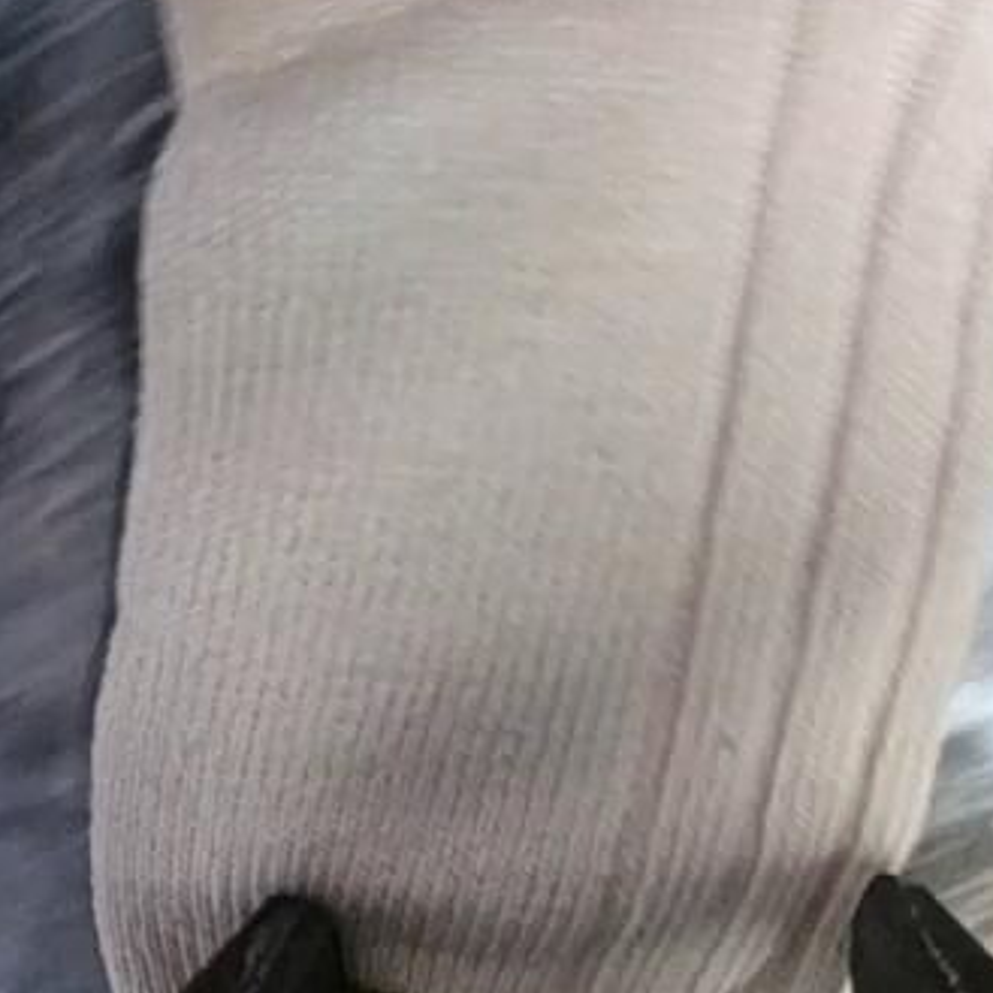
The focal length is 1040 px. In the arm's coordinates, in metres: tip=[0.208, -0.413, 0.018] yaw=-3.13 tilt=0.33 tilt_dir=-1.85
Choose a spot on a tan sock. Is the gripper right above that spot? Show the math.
Tan sock: pixel (602, 194)
Going straight down, the gripper lands at: (594, 936)
Offset right in the picture: about 0.002 m
Offset up in the picture: about 0.069 m
Picture right, in the arm's axes = (cos(yaw), sin(yaw)) = (cos(-3.13), sin(-3.13)) = (-1.000, -0.012)
Picture up, in the arm's axes = (-sin(yaw), cos(yaw)) = (0.012, -1.000)
Move = offset right * picture right + offset up * picture up = 0.002 * (-1.000, -0.012) + 0.069 * (0.012, -1.000) = (-0.001, -0.069) m
Target = tip + move = (0.208, -0.413) + (-0.001, -0.069) = (0.207, -0.482) m
Distance to move = sqrt((-0.001)^2 + (-0.069)^2) = 0.069 m
Lined up (within 0.02 m)? 0.069 >= 0.02, so no
